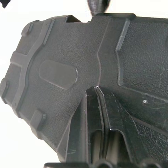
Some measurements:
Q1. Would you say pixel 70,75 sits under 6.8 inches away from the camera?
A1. Yes.

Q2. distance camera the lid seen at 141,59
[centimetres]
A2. Depth: 9.6 centimetres.

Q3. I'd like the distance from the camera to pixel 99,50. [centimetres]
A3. About 11.7 centimetres from the camera.

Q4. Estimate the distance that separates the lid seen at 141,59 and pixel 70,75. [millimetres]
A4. Straight line: 65 millimetres.

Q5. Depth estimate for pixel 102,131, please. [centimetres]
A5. Roughly 6.0 centimetres.

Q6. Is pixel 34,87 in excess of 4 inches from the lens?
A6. Yes.

